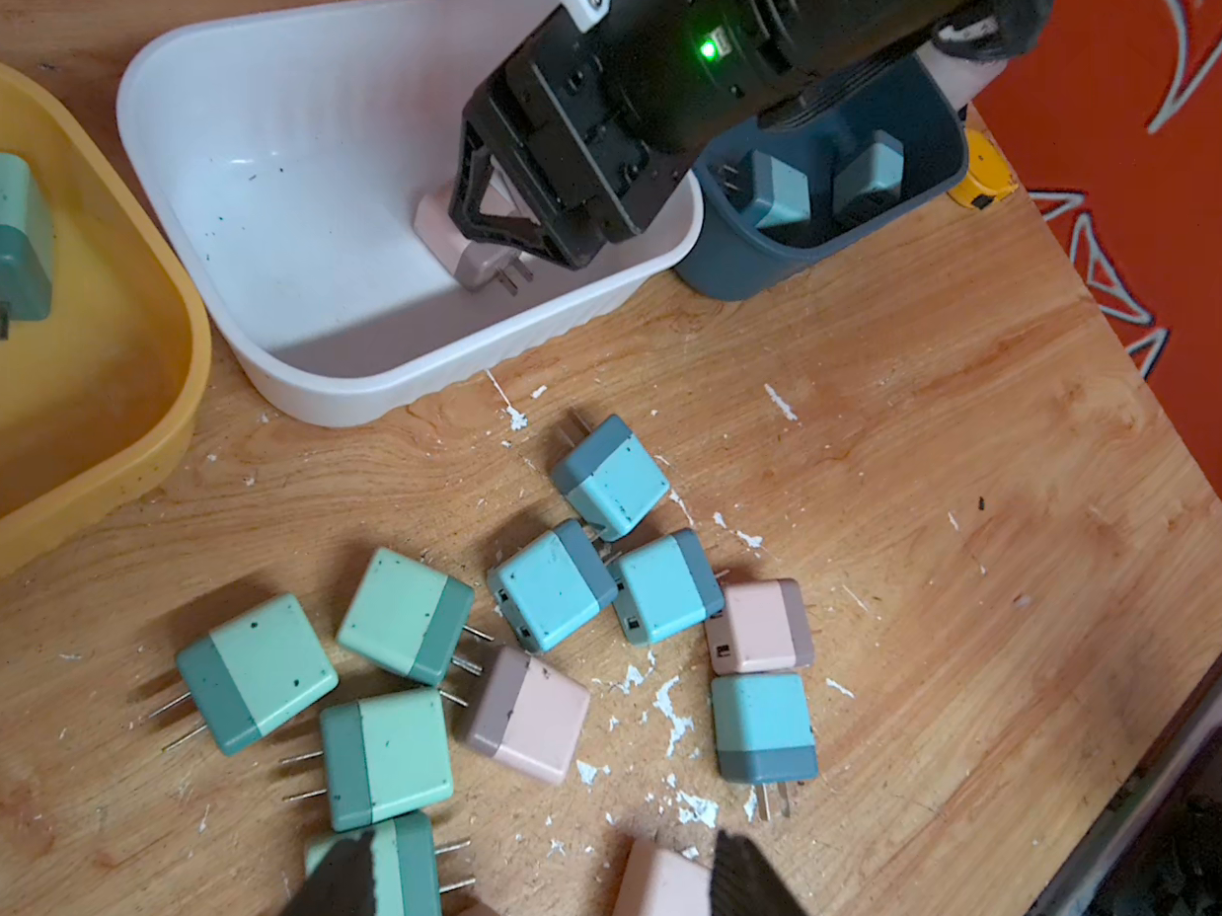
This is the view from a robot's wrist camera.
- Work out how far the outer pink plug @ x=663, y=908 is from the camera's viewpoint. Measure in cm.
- Roughly 27 cm from the viewpoint.
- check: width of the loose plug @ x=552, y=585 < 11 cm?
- yes
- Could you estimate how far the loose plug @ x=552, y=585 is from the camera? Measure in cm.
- It's about 29 cm away.
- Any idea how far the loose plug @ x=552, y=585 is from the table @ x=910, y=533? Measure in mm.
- Best guess: 256 mm.
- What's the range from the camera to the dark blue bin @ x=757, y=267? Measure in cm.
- Depth: 36 cm.
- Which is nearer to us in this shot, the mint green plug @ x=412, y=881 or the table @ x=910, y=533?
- The mint green plug, it seems.
